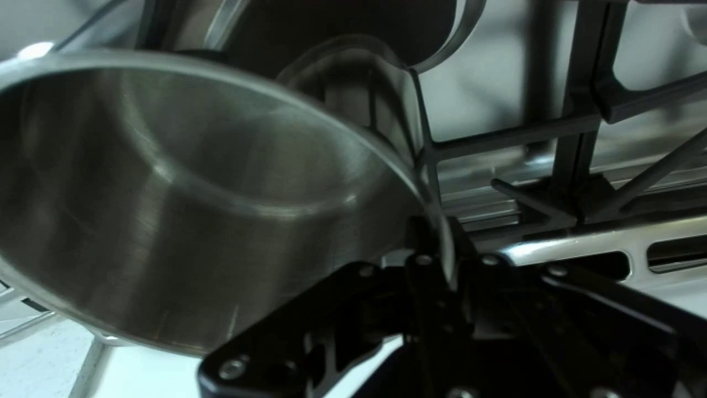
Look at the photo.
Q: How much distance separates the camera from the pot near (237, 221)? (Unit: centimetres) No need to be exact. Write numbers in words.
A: Twenty-three centimetres
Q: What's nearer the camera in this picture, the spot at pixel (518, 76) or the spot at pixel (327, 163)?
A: The spot at pixel (327, 163)
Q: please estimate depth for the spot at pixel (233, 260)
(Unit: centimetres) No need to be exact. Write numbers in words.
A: Twenty-three centimetres
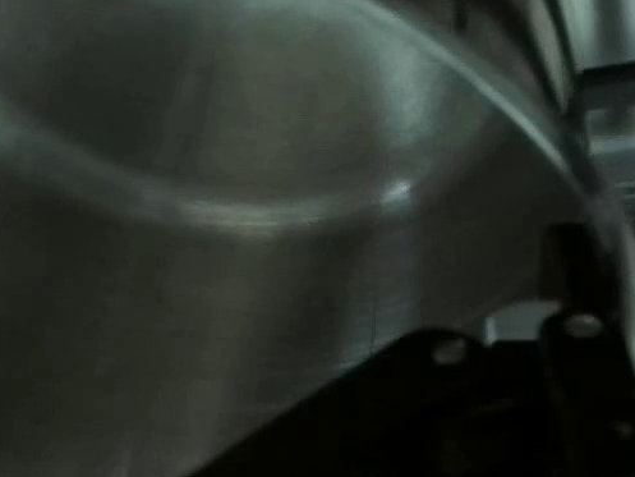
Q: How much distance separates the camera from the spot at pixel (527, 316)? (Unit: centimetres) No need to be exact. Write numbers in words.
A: Eighteen centimetres
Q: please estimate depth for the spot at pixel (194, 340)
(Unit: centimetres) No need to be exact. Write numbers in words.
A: Twenty-three centimetres
